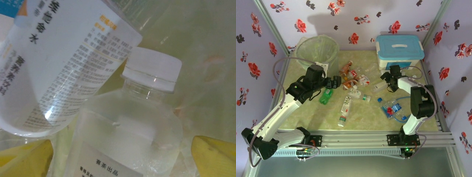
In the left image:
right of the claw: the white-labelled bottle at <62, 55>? no
